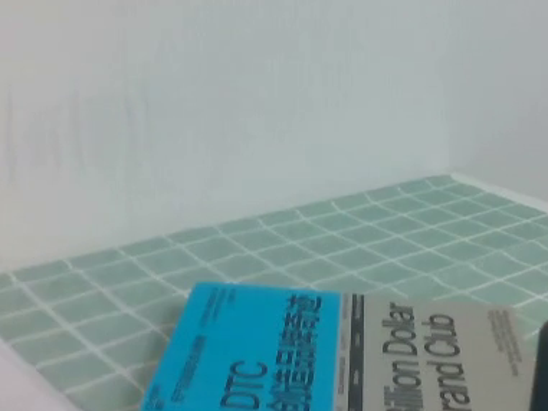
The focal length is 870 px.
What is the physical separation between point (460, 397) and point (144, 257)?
315mm

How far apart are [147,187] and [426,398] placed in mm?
337

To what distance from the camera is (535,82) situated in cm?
98.2

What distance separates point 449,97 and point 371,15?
146mm

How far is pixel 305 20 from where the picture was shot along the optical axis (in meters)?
0.781

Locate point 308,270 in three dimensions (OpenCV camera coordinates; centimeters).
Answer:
(2.8, 5.3, 70.8)

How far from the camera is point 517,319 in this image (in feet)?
1.948

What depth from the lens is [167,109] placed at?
729 mm

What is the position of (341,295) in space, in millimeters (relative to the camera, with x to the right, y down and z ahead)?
(48, 64, 620)

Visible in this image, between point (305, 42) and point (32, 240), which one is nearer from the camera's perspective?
point (32, 240)

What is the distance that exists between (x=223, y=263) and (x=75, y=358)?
7.18 inches

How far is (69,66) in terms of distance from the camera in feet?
2.197

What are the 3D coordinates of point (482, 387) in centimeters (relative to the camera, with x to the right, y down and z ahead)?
(12.2, 10.7, 51.2)

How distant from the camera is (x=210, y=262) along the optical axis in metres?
0.717

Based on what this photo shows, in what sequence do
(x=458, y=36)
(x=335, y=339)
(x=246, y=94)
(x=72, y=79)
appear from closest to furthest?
(x=335, y=339) → (x=72, y=79) → (x=246, y=94) → (x=458, y=36)

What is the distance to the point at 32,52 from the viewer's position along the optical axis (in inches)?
25.60

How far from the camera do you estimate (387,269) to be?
0.717m

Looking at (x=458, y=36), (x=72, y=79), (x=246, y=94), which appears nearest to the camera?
(x=72, y=79)

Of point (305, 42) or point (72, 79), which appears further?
point (305, 42)

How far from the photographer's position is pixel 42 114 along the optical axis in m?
0.669

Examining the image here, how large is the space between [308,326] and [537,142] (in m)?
0.549

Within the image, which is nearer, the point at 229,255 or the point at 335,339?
the point at 335,339

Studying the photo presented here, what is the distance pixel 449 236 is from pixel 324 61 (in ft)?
0.652
